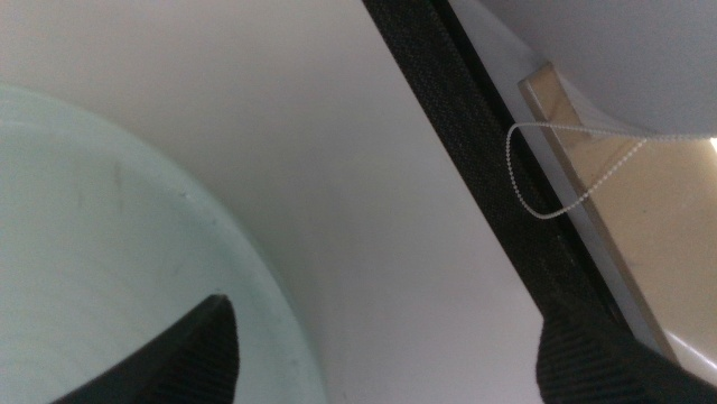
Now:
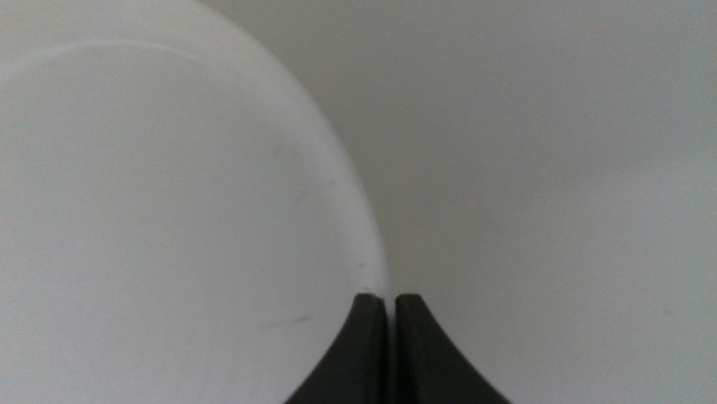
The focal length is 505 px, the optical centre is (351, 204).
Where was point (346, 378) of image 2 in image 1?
on the gripper
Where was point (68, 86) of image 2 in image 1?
out of view
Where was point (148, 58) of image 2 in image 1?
out of view
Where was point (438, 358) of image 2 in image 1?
on the gripper
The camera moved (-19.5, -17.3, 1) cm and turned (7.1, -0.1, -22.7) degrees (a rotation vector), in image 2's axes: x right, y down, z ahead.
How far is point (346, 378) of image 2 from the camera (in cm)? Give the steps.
Same point in image 1: it moves with the camera, so can't triangulate
Depth ~ 8.1 cm
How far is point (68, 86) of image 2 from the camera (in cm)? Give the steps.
Same point in image 1: out of view, so can't triangulate
Depth ~ 16.2 cm
